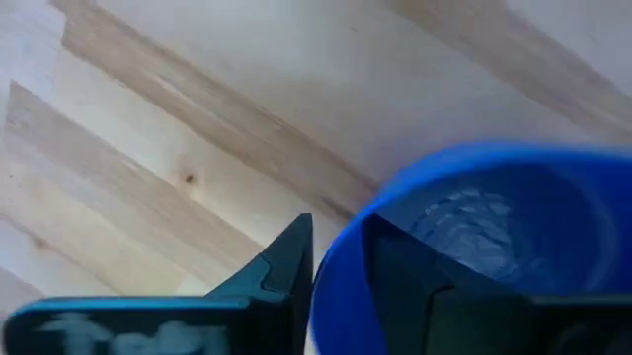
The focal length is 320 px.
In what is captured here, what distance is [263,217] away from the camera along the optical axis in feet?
0.469

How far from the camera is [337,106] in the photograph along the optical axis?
11.7cm

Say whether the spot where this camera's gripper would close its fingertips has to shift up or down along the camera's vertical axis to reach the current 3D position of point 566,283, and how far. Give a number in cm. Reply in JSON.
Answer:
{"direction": "down", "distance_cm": 2.2}

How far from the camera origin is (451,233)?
0.402 feet

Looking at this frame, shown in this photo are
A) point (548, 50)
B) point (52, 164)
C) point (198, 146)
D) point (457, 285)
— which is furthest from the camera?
point (52, 164)

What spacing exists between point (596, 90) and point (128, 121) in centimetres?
17.2

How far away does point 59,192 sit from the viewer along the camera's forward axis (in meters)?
0.166

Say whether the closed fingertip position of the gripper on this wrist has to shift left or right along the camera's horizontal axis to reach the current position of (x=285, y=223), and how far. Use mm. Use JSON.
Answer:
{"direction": "left", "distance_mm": 23}

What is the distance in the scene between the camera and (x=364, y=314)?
12.3 centimetres

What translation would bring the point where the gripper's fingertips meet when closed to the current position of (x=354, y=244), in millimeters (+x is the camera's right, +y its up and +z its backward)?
(4, -6, -6)

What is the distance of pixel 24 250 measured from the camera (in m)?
0.192

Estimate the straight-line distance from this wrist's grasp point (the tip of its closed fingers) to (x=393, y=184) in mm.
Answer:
29

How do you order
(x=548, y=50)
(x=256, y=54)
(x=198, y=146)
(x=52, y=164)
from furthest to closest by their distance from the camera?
(x=52, y=164) → (x=198, y=146) → (x=256, y=54) → (x=548, y=50)

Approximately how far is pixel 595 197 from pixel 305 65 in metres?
0.108

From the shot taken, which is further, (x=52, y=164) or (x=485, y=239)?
(x=52, y=164)

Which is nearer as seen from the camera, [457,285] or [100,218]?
[457,285]

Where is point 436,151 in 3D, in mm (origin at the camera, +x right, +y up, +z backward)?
(44, 9, -115)

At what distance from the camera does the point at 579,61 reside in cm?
9.5

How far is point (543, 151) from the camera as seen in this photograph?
106 millimetres

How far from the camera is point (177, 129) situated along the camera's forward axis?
13.5 cm

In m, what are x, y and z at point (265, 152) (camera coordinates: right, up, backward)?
(-0.020, 0.010, -0.130)

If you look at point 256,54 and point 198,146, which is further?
point 198,146

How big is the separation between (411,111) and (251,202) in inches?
2.99

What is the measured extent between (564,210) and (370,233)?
0.241 feet

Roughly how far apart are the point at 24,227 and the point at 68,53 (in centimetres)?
11.4

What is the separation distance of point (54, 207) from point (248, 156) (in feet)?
0.398

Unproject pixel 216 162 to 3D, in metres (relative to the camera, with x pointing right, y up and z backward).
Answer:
(-0.042, 0.006, -0.137)
